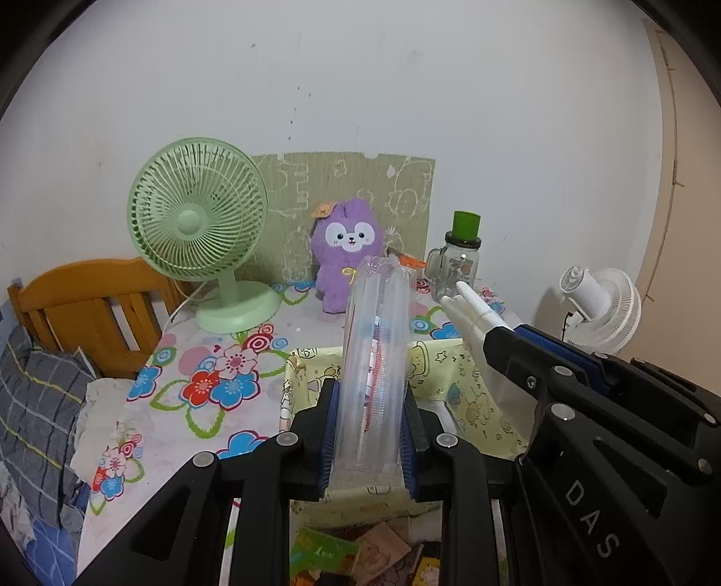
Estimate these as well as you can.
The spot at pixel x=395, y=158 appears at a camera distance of 50.4 centimetres.
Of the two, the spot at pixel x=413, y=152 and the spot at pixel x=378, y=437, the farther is the spot at pixel x=413, y=152.
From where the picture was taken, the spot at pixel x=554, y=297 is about 76.8 centimetres away.
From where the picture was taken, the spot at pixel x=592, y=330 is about 58.1 centimetres away.
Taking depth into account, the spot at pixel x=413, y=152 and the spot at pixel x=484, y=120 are 19.7 centimetres apart.
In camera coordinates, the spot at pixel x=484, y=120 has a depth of 46.5 centimetres.
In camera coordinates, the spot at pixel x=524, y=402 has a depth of 10.9 centimetres.
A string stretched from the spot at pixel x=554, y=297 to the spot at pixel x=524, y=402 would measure 87.4 centimetres.
